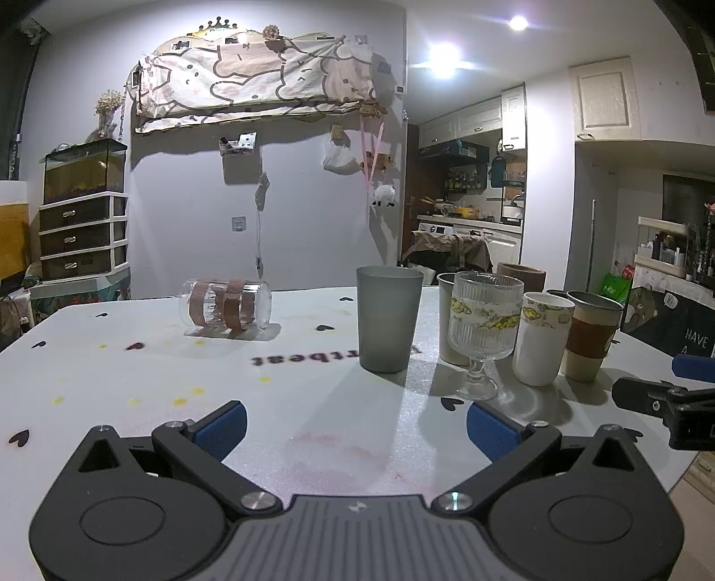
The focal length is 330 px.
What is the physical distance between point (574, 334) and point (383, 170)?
1148 millimetres

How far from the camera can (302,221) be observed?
1282mm

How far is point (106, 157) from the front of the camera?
0.81 meters

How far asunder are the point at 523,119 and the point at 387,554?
8.350 feet

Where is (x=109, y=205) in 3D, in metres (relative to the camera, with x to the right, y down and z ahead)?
(-0.850, -0.418, 0.863)

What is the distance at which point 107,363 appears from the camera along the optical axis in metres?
0.36

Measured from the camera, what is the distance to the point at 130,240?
1.09m

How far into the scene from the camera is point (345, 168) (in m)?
1.25

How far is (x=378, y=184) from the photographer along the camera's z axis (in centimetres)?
129.5

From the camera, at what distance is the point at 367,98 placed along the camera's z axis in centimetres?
110.5

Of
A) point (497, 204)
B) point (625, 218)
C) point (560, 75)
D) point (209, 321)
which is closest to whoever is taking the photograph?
point (209, 321)

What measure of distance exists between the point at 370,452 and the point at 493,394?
0.17m

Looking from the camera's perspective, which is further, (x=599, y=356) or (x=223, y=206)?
(x=223, y=206)

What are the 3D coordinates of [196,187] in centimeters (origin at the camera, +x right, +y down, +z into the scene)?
(-62.0, -54.1, 111.4)

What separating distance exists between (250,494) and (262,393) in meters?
0.28

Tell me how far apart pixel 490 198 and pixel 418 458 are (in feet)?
10.67

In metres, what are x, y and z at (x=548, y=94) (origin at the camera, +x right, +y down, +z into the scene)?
(1.225, -1.481, 1.476)

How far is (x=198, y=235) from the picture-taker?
1.18m

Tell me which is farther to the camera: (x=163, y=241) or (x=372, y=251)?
(x=372, y=251)

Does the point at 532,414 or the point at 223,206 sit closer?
the point at 532,414

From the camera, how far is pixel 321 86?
1.07 m

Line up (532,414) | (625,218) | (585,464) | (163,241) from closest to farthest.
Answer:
(585,464)
(532,414)
(163,241)
(625,218)

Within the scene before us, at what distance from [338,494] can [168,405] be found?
0.20m
